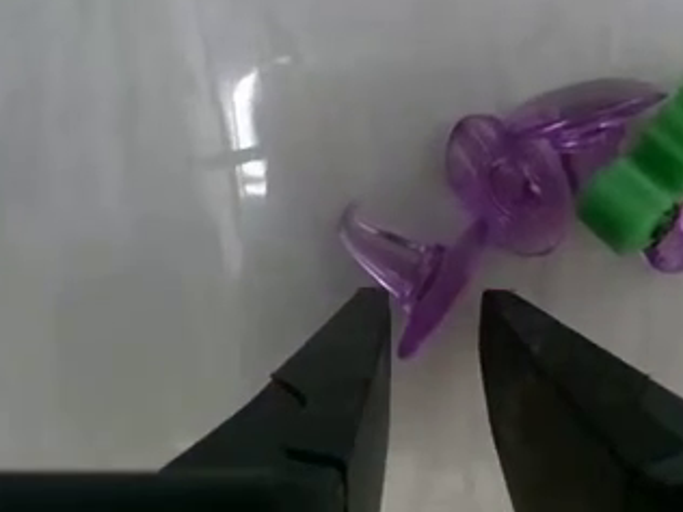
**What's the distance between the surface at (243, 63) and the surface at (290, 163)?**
Around 1.7 cm

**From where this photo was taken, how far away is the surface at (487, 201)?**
Around 10.5 cm

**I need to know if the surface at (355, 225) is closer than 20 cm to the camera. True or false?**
True

